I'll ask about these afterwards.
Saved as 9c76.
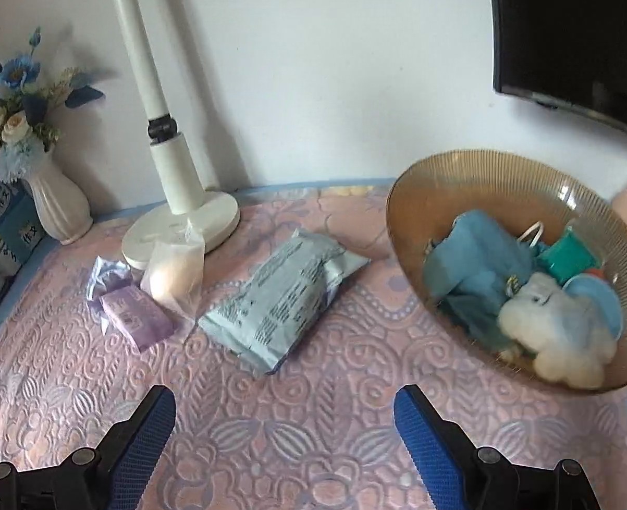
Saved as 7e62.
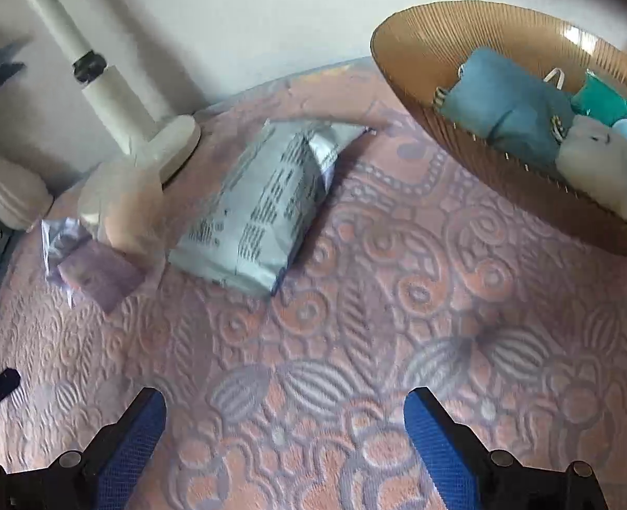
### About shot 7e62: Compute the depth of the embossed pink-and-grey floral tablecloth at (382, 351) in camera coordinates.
That's 0.144 meters.

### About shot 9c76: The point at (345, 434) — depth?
It's 0.188 meters away.

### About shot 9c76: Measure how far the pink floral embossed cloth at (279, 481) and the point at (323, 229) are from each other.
It's about 0.244 meters.

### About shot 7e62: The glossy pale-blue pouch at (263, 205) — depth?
It's 0.178 meters away.

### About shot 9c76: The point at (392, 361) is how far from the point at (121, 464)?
Close to 0.198 meters.

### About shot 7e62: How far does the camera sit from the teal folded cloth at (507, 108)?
It's 0.133 meters away.

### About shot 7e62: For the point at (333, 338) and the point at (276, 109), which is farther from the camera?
The point at (276, 109) is the farther one.

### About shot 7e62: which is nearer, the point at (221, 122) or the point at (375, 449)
The point at (375, 449), by the look of it.

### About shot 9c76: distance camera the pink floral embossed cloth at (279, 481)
Approximately 0.168 meters.

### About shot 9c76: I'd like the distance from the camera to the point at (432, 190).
Its depth is about 0.297 meters.

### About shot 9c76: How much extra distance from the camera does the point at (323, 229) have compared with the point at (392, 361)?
I'd say 0.117 meters.

